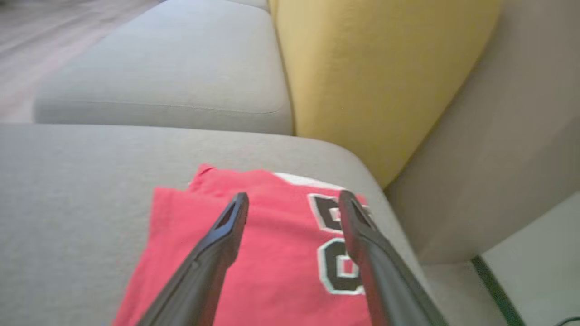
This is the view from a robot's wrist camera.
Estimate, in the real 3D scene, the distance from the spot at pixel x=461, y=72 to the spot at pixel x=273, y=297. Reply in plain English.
Approximately 49.2 centimetres.
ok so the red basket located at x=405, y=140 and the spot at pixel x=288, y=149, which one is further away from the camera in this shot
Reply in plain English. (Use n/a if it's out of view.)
n/a
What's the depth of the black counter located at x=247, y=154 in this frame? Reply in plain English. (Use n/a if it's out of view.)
n/a
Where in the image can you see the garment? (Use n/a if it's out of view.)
x=272, y=254
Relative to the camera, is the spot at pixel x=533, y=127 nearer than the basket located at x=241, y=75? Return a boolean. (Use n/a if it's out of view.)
n/a
